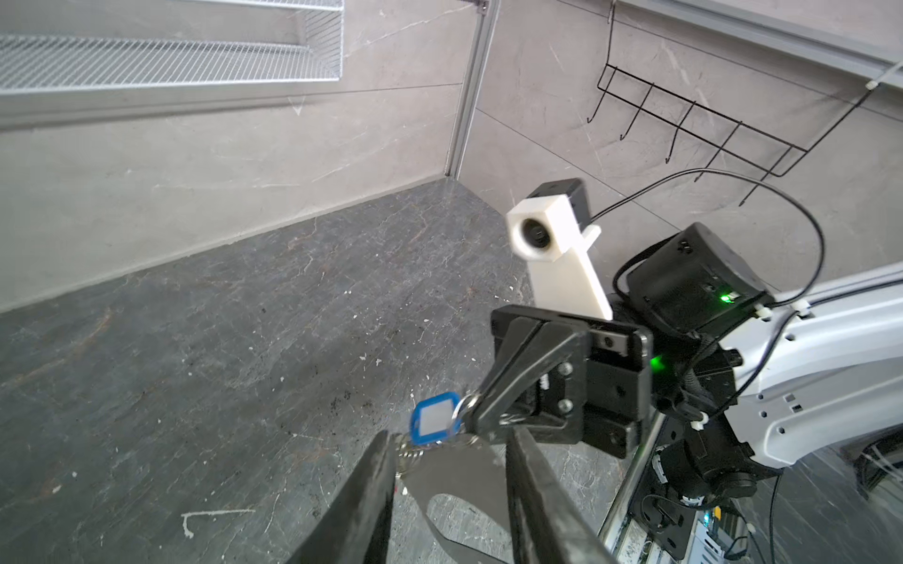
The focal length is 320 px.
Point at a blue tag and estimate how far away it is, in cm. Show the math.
Pixel: (433, 421)
Opposite edges: (428, 399), (442, 439)
Apparent span = √((442 − 428)² + (439 − 399)²) = 42 px
Real span ≈ 2.0 cm
Distance from the camera = focal length × real span / apparent span = 320 × 2.0 / 42 = 15.2 cm
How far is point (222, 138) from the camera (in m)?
0.517
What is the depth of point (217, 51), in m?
0.426
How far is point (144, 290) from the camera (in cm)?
48.9
